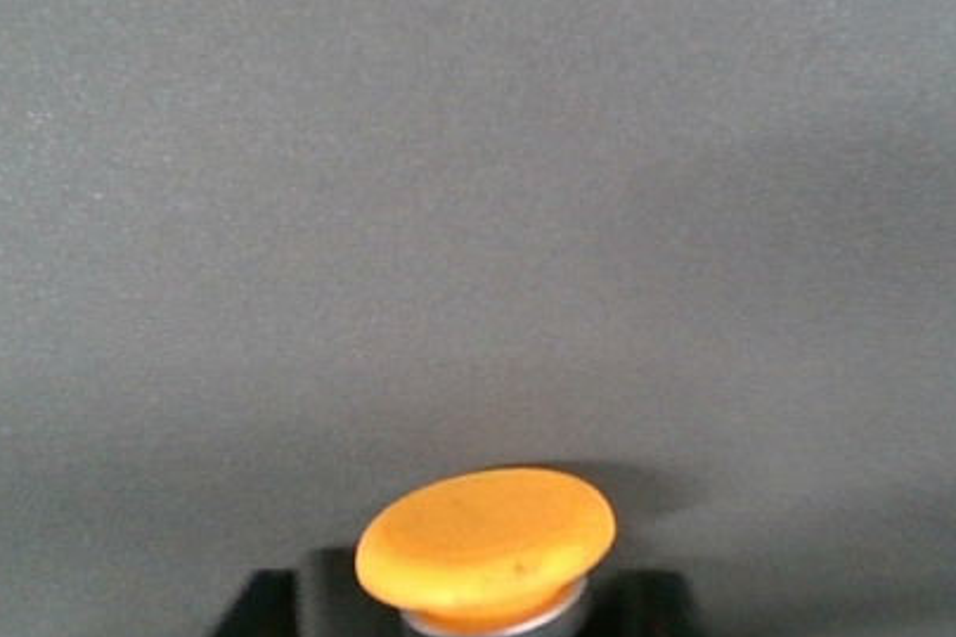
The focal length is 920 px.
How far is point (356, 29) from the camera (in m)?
0.149
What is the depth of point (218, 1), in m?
0.150
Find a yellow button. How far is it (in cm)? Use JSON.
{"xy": [481, 550], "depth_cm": 13.0}
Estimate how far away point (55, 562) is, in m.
0.166
